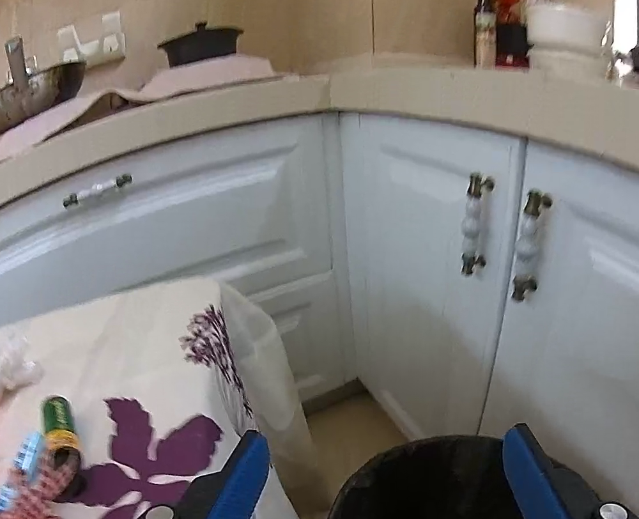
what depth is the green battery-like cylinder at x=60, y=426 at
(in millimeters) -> Around 177 millimeters.
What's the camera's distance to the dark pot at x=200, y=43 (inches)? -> 28.9 inches, roughly.
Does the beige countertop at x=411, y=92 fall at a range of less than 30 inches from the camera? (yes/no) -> yes
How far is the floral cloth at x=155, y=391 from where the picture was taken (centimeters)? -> About 22.7 centimeters from the camera.
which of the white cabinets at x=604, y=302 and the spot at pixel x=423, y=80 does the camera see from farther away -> It's the spot at pixel x=423, y=80.
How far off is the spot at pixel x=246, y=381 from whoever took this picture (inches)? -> About 15.6 inches from the camera.
